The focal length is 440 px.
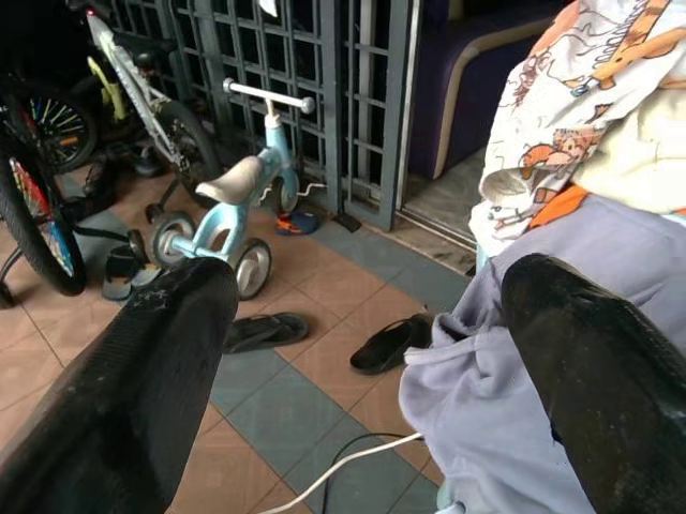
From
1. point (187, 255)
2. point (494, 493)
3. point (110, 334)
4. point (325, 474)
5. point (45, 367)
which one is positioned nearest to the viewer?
point (110, 334)

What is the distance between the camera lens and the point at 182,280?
7.8cm

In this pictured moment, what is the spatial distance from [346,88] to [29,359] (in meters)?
1.089

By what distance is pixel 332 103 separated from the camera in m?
1.249

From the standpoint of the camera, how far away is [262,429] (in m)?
0.960

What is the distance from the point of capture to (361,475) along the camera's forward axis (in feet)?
2.938

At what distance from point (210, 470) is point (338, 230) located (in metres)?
0.790

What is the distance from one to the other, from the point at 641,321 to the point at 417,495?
0.932m

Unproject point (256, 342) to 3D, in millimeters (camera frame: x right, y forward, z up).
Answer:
(-228, 1092, -213)

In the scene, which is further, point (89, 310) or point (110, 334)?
point (89, 310)

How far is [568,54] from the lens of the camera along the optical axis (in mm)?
314

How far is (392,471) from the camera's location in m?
0.900

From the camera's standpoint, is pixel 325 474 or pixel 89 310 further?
pixel 89 310

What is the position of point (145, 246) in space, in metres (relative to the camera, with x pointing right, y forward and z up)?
(-0.601, 1.293, 0.030)

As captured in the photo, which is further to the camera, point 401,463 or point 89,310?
point 89,310

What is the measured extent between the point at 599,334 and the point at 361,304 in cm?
113.8

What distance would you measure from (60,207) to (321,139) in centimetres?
74.9

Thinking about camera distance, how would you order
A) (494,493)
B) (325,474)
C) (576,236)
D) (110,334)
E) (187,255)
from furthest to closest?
(187,255) > (325,474) > (576,236) > (494,493) > (110,334)

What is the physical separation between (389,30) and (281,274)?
0.715 metres

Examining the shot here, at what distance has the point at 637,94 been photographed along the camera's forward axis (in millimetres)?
290

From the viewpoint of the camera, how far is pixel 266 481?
889 millimetres

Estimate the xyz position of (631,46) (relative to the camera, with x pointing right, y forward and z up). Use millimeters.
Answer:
(192, 295, 143)

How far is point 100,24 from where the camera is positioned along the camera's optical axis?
141.7 centimetres
